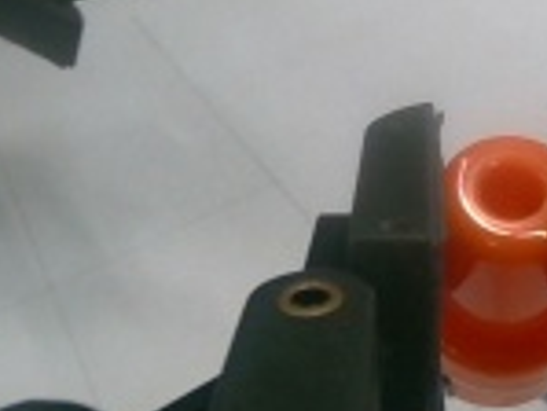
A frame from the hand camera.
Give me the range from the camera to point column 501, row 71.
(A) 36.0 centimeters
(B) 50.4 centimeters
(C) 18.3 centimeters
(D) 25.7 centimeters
A
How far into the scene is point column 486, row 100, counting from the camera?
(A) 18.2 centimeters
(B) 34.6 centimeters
B
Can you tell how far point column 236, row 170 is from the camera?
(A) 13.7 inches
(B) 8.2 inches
A
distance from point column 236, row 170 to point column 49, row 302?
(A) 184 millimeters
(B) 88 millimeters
B
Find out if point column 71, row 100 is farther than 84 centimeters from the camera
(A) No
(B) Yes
A
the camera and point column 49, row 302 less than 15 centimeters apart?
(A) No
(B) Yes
A
